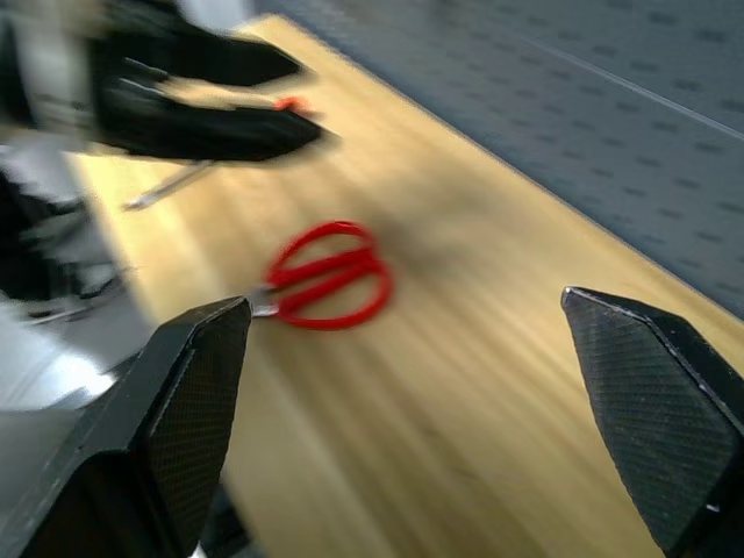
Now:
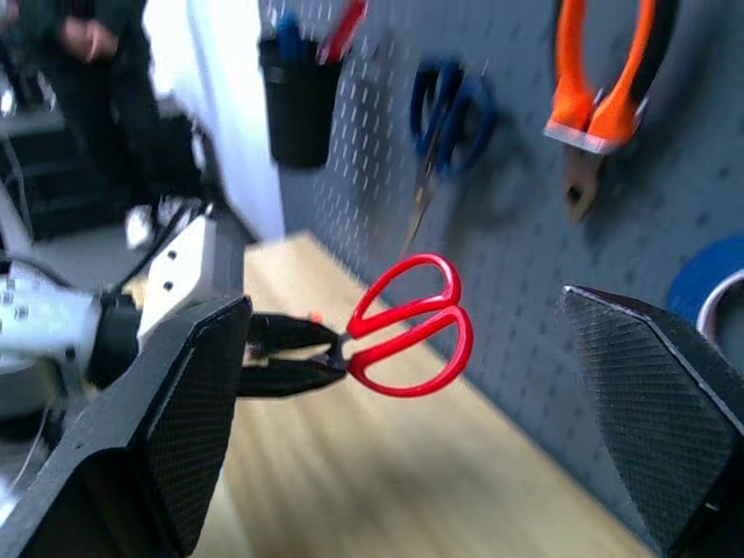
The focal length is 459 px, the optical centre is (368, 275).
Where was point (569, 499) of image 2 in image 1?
[588, 243]
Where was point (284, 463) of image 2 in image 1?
[274, 247]
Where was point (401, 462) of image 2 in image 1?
[402, 230]
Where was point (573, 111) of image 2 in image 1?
out of view
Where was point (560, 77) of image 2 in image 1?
out of view
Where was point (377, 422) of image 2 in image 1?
[372, 195]
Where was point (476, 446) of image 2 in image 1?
[484, 205]
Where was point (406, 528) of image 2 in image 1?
[412, 290]
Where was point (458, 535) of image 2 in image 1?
[469, 290]
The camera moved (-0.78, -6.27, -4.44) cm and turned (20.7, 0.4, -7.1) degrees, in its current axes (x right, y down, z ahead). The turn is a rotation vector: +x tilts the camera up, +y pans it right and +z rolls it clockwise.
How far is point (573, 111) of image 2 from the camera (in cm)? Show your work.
Same point in image 1: out of view, so can't triangulate
Estimated depth: about 23.5 cm
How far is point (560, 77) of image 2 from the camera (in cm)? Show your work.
Same point in image 1: out of view, so can't triangulate
Estimated depth: about 23.1 cm
